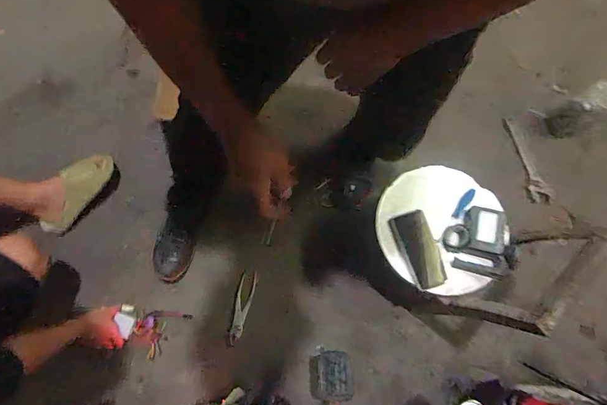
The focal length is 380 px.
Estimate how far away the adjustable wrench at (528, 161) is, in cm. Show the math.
Edges: (503, 118), (545, 204)
Actual size parallel to the image plane ~ 28.7 cm
Size in the image = sqrt((545 - 503)**2 + (204 - 118)**2) = 96 px
Depth = focal length * actual size / size in the image = 380 * 28.7 / 96 = 113.6 cm
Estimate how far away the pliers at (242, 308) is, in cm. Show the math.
Edges: (251, 271), (229, 346)
Actual size parallel to the image plane ~ 19.9 cm
Size in the image = sqrt((251 - 229)**2 + (346 - 271)**2) = 78 px
Depth = focal length * actual size / size in the image = 380 * 19.9 / 78 = 96.9 cm
